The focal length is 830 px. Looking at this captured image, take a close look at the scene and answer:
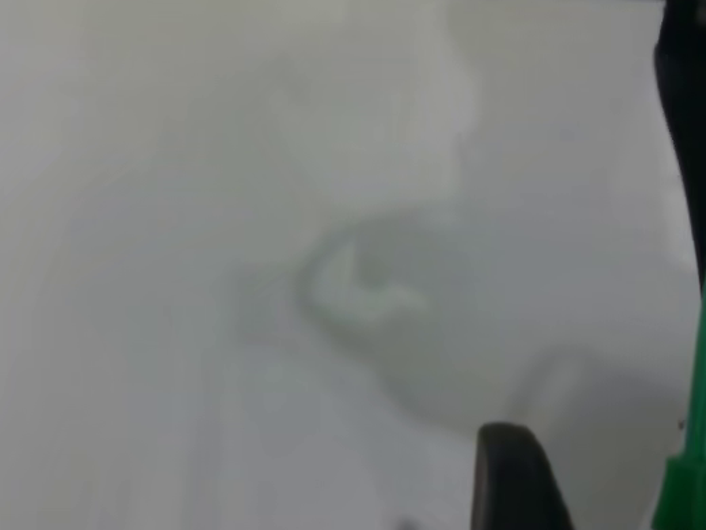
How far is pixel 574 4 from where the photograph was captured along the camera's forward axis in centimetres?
34.5

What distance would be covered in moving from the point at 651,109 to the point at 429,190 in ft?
0.297

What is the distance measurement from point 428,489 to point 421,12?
0.636ft

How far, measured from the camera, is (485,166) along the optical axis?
0.317 meters

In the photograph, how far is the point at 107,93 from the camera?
0.342 metres

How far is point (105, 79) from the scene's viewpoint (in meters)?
0.345

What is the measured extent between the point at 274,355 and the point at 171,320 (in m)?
0.041

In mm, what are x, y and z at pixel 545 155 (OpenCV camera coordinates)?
(72, -41, 318)

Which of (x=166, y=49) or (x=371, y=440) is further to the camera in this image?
(x=166, y=49)

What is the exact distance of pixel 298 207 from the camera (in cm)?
31.5

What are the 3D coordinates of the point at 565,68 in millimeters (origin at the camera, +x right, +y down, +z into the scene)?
(83, -77, 333)

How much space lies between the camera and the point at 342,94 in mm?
335

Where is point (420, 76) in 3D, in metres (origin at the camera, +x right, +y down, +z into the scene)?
(0.027, -0.075, 0.336)

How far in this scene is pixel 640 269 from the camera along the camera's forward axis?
0.297 meters

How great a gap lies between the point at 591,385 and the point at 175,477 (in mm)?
142

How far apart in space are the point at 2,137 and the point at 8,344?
89mm

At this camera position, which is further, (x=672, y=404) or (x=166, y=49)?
(x=166, y=49)

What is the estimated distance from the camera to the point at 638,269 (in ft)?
0.973

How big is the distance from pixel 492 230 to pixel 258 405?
0.106 m

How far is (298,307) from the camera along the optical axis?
0.980ft

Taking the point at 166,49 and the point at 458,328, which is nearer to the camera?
the point at 458,328
